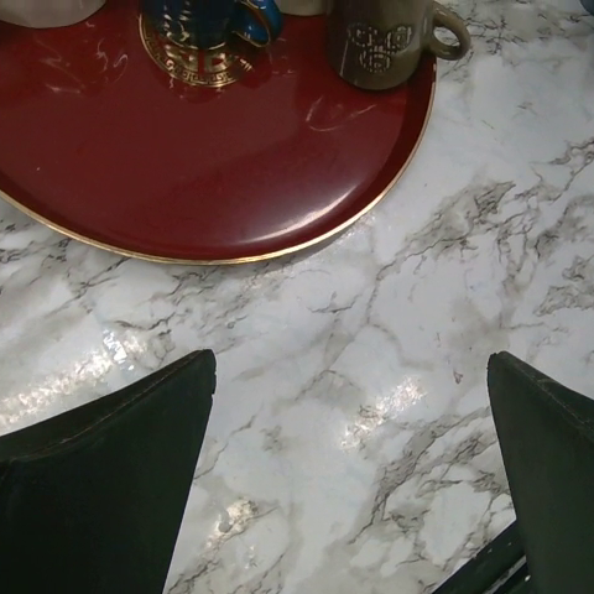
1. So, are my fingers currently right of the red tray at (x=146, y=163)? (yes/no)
Yes
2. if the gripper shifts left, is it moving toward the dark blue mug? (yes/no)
Yes
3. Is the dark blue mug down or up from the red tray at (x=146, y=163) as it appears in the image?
Up
